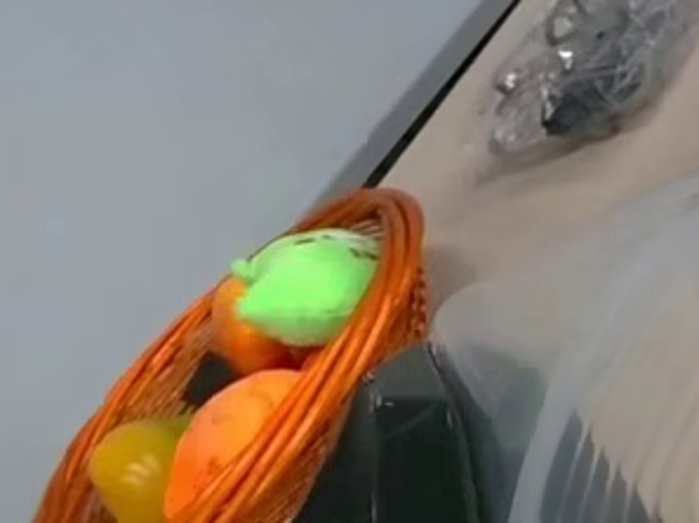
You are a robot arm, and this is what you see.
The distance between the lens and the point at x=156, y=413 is 55 cm.
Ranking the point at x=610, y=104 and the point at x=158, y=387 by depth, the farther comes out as the point at x=158, y=387.
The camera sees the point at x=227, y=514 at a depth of 34 cm.
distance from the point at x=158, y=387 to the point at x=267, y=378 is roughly 16 cm
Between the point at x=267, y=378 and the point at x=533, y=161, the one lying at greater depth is the point at x=533, y=161.
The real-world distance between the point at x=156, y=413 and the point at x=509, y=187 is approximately 25 cm.
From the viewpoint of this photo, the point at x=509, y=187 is 53 cm away.
